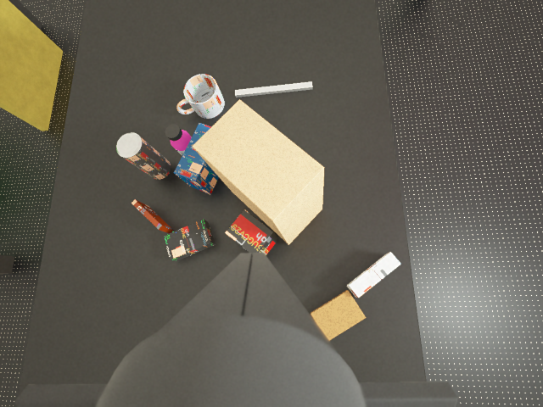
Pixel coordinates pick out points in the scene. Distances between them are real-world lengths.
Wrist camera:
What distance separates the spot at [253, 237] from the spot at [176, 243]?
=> 181 mm
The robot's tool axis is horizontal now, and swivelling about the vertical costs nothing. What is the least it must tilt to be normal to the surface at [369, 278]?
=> 90 deg
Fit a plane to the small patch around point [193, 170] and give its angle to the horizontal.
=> 0 deg
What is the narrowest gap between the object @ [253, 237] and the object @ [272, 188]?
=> 5 mm
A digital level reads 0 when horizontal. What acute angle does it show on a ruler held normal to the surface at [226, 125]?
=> 90 deg
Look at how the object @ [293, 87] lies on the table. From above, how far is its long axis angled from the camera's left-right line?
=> 1 deg
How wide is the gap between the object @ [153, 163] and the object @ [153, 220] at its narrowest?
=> 63 mm
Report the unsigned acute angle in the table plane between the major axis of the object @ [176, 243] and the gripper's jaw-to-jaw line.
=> 21 deg
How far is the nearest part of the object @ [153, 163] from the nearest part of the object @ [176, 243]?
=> 137 mm
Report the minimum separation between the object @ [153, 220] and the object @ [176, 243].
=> 8 mm
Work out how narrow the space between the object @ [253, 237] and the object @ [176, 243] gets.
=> 45 mm
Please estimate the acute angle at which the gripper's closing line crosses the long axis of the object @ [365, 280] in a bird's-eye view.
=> 37 deg
